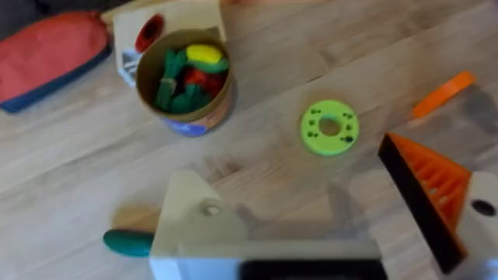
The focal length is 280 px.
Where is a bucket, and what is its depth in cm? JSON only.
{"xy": [184, 82], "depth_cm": 45.6}
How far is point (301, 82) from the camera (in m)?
0.527
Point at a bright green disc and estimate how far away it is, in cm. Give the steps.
Pixel: (329, 127)
Opposite edges: (301, 127), (359, 127)
Size in pixels = 359 - 301 = 58 px
Physical size ≈ 9.2 cm
Distance from the camera = focal length × physical size / size in pixels = 280 × 9.2 / 58 = 44.4 cm
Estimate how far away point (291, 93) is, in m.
0.518
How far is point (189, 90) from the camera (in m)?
0.449
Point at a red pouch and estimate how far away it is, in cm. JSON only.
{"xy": [50, 54], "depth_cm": 47.8}
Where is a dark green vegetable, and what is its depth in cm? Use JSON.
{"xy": [128, 243], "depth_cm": 41.1}
